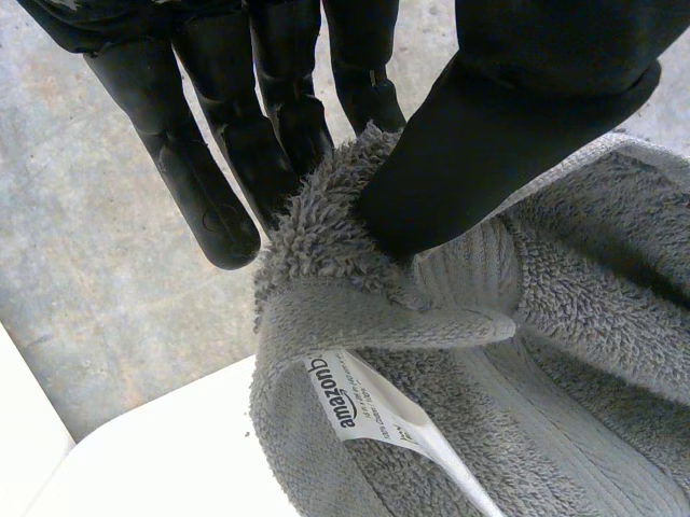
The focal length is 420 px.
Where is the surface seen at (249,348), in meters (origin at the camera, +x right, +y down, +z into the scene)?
(-0.138, 0.124, 0.605)

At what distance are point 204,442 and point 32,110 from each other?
43.9cm

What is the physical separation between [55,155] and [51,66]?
0.340ft

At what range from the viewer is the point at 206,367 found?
1.947 feet

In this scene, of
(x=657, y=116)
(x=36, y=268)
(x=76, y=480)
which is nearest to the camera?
(x=76, y=480)

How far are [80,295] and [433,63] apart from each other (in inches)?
22.72

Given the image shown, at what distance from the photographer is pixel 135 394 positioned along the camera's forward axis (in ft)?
1.895

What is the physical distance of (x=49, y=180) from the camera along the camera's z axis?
515 millimetres

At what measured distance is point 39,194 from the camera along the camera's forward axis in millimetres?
515

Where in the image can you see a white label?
(372, 409)

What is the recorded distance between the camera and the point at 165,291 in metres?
0.566

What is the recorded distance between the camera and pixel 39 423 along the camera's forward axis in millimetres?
504

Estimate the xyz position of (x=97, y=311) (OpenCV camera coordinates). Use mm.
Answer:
(-326, 65, 551)

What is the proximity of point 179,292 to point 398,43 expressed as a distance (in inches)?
18.01

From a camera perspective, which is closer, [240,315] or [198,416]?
[198,416]

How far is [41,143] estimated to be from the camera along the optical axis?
508 mm

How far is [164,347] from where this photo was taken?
577 mm

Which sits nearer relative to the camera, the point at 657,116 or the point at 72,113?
the point at 72,113
